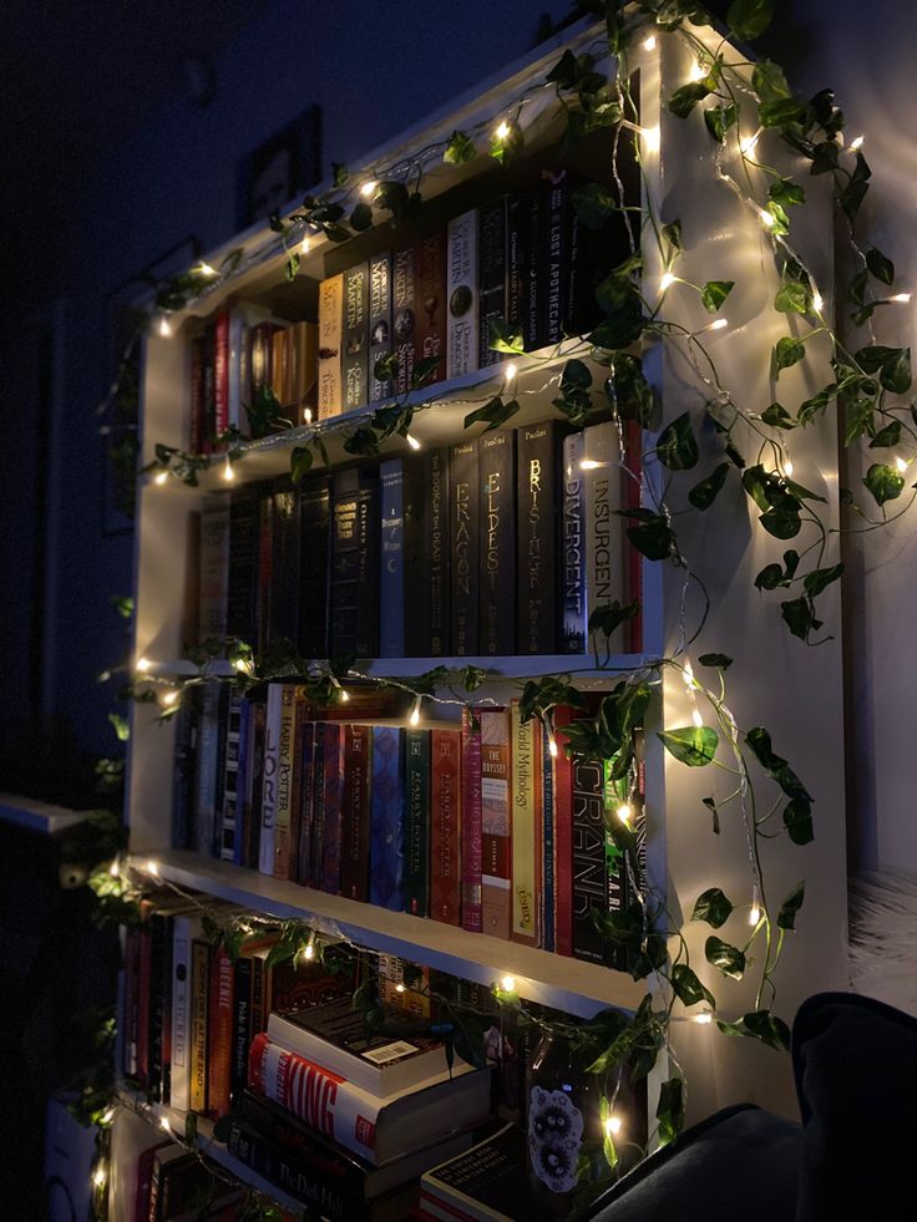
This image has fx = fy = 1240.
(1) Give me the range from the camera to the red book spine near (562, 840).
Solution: 1.19 metres
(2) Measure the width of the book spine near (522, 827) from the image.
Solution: 0.02 metres
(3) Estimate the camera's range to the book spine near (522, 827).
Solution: 1.23 metres
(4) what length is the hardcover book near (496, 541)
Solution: 0.23 metres
